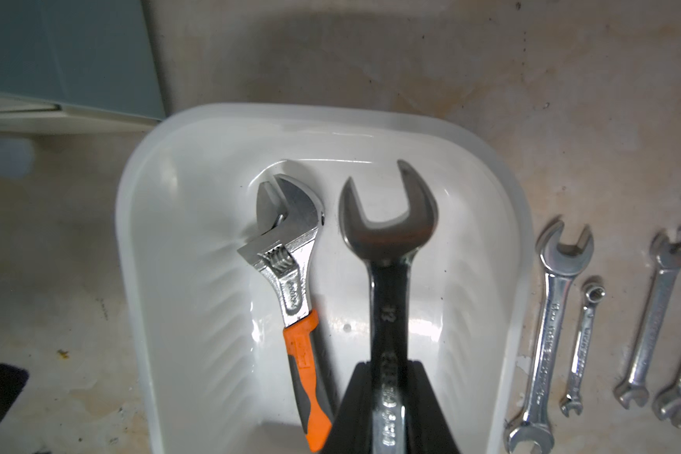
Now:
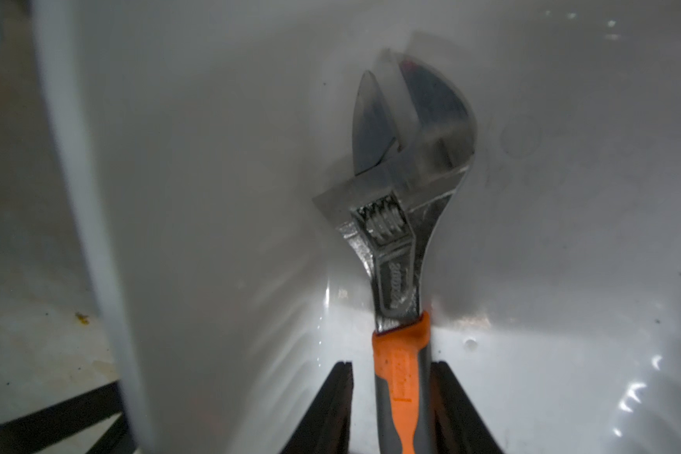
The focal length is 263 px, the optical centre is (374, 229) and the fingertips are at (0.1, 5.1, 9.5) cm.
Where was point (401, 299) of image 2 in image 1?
[296, 303]
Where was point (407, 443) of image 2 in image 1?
[312, 397]
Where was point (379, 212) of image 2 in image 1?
[276, 254]
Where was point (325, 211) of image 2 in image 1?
[244, 256]
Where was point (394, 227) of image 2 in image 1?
[286, 262]
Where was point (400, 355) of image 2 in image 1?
[299, 338]
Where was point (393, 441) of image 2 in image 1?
[303, 397]
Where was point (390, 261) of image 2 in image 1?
[287, 282]
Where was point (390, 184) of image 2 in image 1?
[280, 238]
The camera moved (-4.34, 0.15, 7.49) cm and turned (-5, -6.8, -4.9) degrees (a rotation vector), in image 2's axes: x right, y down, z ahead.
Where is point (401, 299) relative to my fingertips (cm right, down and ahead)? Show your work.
Same point in image 1: (296, 303)
Lens distortion: small
With the camera's turn undone = (296, 303) rotated by (5, 6.8, 4.9) degrees = (325, 272)
Disparity in x = 325 - 401 = -76 px
Pixels from centre = 325 - 374 = -49 px
Depth = (focal length · move right - pixels from centre · move ahead) / disparity = (263 · (-4.34) - (-49) · 7.49) / (-76) = (-1141.42 - (-367.01)) / (-76) = -774.41 / (-76) = 10.2 cm
Right of the camera ≈ 1.0 cm
Down from the camera ≈ 2.5 cm
Offset = (right, down, depth) - fingertips = (1.0, 2.5, 10.2) - (0.1, 5.1, 9.5) = (0.9, -2.6, 0.7) cm
Would closing now pinch that exact spot? no
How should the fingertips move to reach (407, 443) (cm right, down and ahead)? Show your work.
Same point in image 1: (312, 397)
Lens distortion: small
With the camera's turn undone = (312, 397) rotated by (5, 6.8, 4.9) degrees = (334, 359)
Disparity in y = 359 - 443 = -84 px
Pixels from centre = 359 - 229 = 130 px
Depth = (focal length · move down - pixels from centre · move ahead) / disparity = (263 · 0.15 - 130 · 7.49) / (-84) = (39.45 - 973.7) / (-84) = -934.25 / (-84) = 11.1 cm
Right of the camera ≈ 1.4 cm
Down from the camera ≈ 8.4 cm
Offset = (right, down, depth) - fingertips = (1.4, 8.4, 11.1) - (0.1, 5.1, 9.5) = (1.3, 3.3, 1.6) cm
Would closing now pinch that exact spot? no
